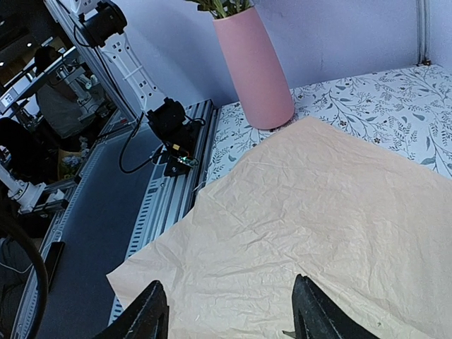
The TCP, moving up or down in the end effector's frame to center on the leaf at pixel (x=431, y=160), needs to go 0.04 metres down.
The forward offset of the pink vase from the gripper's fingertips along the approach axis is 0.42 metres.
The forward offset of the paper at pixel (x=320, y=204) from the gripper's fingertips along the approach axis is 0.24 metres.
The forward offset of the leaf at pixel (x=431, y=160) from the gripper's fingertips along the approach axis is 0.24 metres.
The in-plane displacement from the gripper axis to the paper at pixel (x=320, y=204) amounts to 0.15 metres right and 0.12 metres down.
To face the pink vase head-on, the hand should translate 0.05 metres right and 0.08 metres up.
